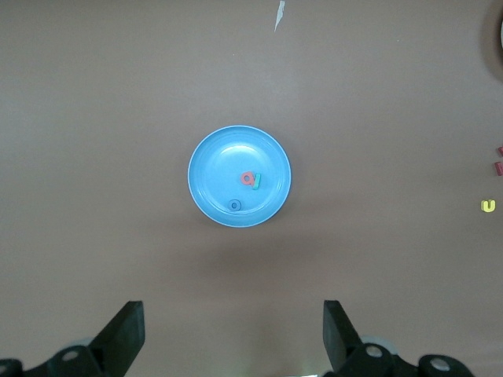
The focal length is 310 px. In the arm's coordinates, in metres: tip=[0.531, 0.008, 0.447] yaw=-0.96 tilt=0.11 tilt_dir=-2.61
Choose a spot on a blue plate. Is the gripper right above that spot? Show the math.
Blue plate: pixel (240, 173)
Going straight down, the gripper lands at: (250, 178)
Error right in the picture ~ -0.021 m
Error up in the picture ~ 0.011 m
Picture right, in the arm's axes = (cos(yaw), sin(yaw)) = (cos(-0.96), sin(-0.96)) = (0.574, -0.819)
Picture up, in the arm's axes = (-sin(yaw), cos(yaw)) = (0.819, 0.574)
Move = error right * picture right + error up * picture up = -0.021 * (0.574, -0.819) + 0.011 * (0.819, 0.574) = (-0.003, 0.024) m
New position = tip + move = (0.531, 0.008) + (-0.003, 0.024) = (0.528, 0.032) m
Length of the move = sqrt((-0.003)**2 + 0.024**2) = 0.024 m
Lined up (within 0.02 m)? 0.024 >= 0.02, so no
